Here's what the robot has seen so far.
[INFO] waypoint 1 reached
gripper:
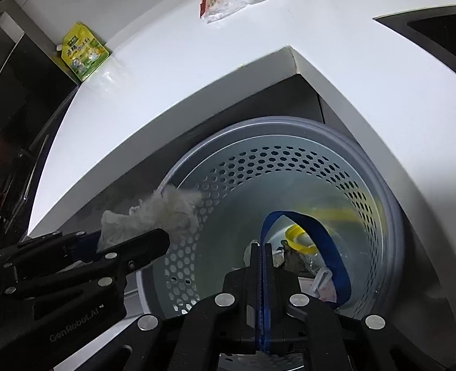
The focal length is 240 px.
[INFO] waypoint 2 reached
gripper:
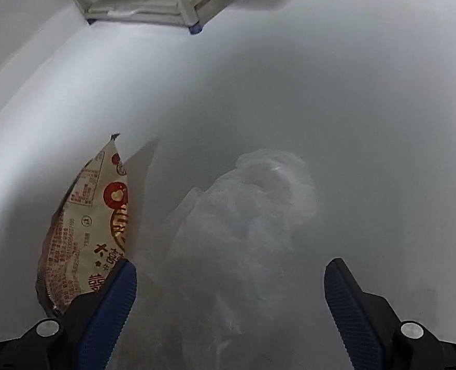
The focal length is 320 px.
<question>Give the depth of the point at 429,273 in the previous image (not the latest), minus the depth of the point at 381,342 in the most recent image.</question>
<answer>1.5 inches</answer>
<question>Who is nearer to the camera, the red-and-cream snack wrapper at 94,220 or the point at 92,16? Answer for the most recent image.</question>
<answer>the red-and-cream snack wrapper at 94,220</answer>
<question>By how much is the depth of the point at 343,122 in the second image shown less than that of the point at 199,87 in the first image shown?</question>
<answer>1.6 inches</answer>
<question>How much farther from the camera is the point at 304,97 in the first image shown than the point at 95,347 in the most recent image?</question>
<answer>6.9 inches</answer>
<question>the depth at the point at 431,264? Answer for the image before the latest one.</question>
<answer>3.7 inches</answer>
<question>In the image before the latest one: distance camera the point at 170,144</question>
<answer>10.7 inches</answer>
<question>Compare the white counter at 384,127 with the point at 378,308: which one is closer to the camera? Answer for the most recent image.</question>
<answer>the point at 378,308</answer>
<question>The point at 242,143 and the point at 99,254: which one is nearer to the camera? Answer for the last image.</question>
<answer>the point at 99,254</answer>
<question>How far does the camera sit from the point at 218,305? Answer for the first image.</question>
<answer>2.9 inches</answer>
